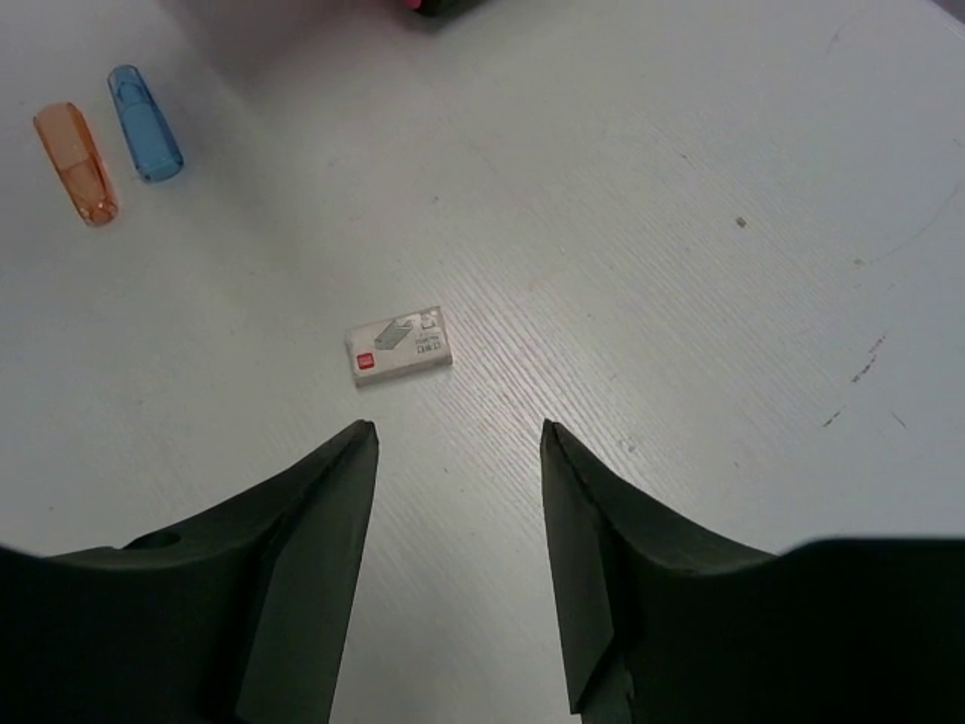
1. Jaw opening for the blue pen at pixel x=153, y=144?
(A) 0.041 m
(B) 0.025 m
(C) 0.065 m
(B)
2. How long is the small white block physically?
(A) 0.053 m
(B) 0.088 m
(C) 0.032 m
(A)
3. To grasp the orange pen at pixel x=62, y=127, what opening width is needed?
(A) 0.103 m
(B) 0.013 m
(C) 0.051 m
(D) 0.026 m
(D)
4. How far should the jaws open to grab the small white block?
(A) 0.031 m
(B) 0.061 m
(A)
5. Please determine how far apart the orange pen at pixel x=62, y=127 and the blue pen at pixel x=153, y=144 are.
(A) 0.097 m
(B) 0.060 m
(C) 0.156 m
(B)
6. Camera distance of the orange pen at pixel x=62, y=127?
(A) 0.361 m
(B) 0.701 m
(A)
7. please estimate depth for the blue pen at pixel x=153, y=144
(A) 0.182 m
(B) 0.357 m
(B)
